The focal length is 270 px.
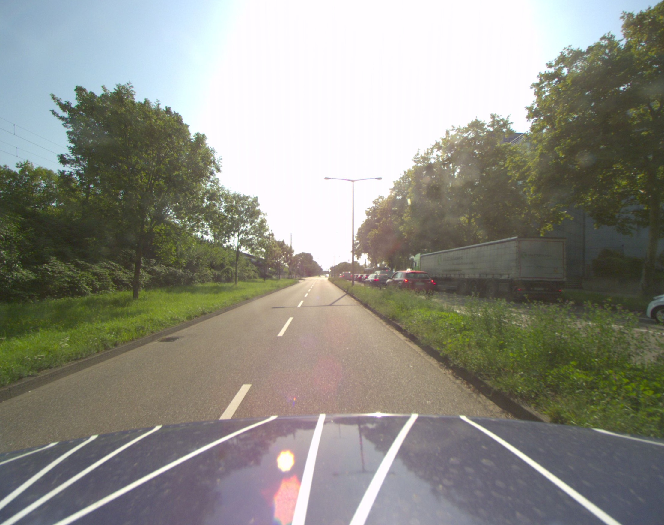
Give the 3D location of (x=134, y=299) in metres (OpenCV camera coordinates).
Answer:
(-8.92, 1.66, 11.89)

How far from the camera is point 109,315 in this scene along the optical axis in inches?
347

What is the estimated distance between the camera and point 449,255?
2209 cm

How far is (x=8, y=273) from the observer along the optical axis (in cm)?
942

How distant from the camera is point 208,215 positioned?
13.3 meters

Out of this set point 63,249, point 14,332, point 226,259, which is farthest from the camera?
point 226,259

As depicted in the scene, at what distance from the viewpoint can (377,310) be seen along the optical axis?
9.81m

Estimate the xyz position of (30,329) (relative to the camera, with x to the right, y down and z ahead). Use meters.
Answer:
(-7.58, 1.68, 6.50)

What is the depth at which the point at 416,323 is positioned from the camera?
7.24 meters

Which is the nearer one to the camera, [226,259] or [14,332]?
[14,332]

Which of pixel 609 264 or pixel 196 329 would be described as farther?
pixel 609 264

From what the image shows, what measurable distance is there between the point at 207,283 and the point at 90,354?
21.3 meters

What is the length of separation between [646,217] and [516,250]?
731 centimetres

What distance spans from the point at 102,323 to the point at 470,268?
1961cm

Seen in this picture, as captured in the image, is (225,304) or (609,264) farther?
(609,264)

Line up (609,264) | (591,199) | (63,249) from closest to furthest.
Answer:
(63,249) < (591,199) < (609,264)

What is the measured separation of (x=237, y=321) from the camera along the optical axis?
9.63 metres

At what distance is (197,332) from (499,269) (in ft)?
51.9

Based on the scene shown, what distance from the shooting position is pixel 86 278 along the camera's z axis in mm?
12420

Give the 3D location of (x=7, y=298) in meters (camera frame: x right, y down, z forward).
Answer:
(-11.04, 1.21, 8.82)

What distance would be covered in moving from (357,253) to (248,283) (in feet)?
158

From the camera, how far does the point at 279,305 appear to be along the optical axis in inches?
571

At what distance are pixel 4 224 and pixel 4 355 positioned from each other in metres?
11.0
